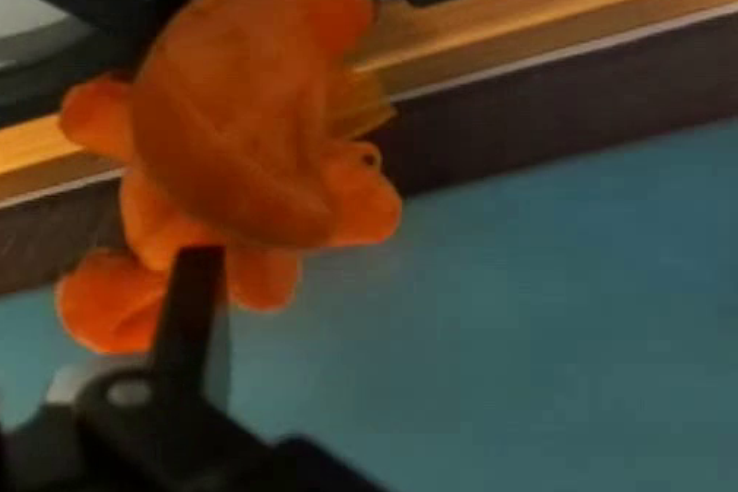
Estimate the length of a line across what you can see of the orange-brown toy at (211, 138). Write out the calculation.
Real size ≈ 5.0 cm
Endpoints: (189, 3), (239, 304)
Apparent size = √((239 - 189)² + (304 - 3)²) = 305 px
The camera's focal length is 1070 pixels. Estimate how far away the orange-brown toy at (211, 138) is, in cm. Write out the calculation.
Depth = focal length · real size / apparent size = 1070 · 5.0 / 305 = 17.5 cm
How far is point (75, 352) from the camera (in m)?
0.209
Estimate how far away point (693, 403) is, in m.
0.160
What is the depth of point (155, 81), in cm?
16.4
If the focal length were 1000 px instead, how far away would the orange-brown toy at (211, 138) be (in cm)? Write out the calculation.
Depth = focal length · real size / apparent size = 1000 · 5.0 / 305 = 16.4 cm
